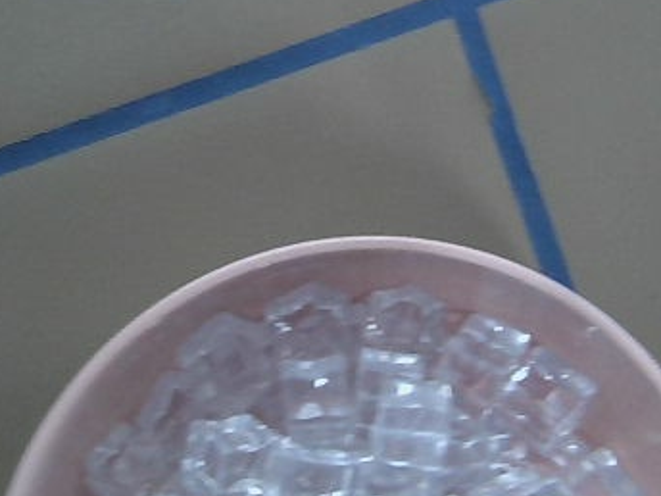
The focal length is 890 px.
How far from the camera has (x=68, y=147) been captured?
12.78 inches

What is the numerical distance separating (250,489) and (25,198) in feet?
0.448

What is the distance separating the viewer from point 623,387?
264 mm

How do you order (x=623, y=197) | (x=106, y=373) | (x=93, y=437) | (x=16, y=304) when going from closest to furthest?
(x=106, y=373) < (x=93, y=437) < (x=16, y=304) < (x=623, y=197)

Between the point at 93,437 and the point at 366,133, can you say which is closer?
the point at 93,437

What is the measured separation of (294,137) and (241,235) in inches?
1.66

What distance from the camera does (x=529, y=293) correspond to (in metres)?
0.249

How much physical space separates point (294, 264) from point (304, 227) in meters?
0.092

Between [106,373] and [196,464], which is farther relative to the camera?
[196,464]

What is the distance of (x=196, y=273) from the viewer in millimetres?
330

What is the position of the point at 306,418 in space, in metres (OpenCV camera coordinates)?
(-0.008, 0.053, 0.280)

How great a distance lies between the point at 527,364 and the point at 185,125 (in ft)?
0.486

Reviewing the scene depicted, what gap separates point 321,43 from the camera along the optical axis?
0.334 m

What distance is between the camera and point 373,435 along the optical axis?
282mm

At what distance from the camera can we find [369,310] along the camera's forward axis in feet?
0.952

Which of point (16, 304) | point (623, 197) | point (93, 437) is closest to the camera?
point (93, 437)

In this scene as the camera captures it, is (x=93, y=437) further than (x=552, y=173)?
No

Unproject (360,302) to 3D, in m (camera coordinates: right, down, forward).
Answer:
(0.009, 0.018, 0.291)

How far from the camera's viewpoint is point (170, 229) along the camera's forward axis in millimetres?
328

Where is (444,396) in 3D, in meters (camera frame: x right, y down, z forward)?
(0.036, 0.047, 0.287)

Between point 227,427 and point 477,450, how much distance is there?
7.9cm

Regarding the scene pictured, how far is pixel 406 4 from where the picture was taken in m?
0.337

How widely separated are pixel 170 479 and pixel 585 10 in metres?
0.229
